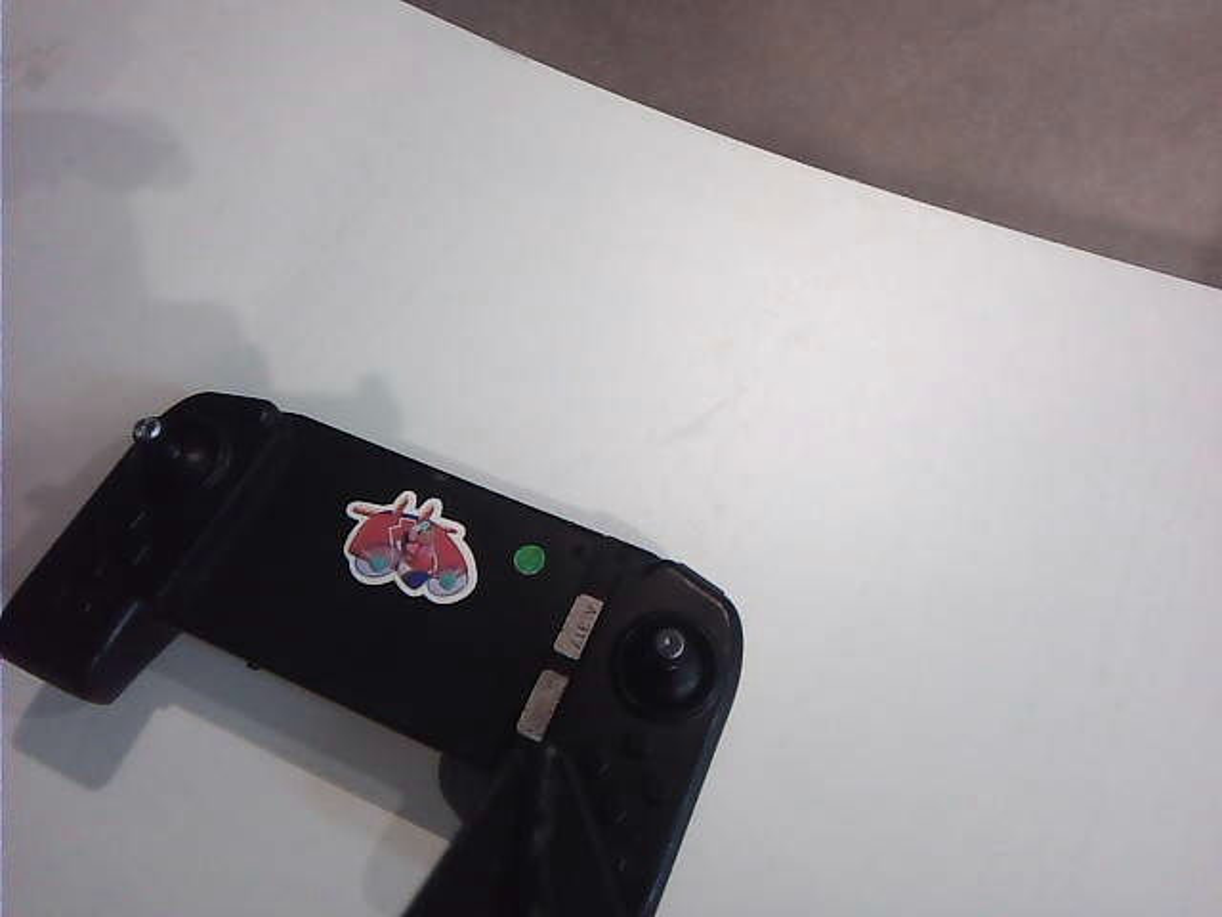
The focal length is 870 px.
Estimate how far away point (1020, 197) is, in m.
1.055
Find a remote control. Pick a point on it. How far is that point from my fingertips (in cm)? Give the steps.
Where the fingertips would meet: at (540, 793), depth ~ 9.6 cm
Remote control: at (382, 572), depth ~ 26.7 cm
Ahead = object depth - fingertip depth = 26.7 - 9.6 = 17.1 cm
Right of the fingertips ~ -6.5 cm
Down from the fingertips ~ -0.1 cm
Total distance = sqrt(ahead**2 + right**2 + down**2) = sqrt(17.1**2 + (-6.5)**2 + (-0.1)**2) = 18.3 cm
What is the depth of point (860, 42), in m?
1.165
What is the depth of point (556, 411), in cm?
31.9
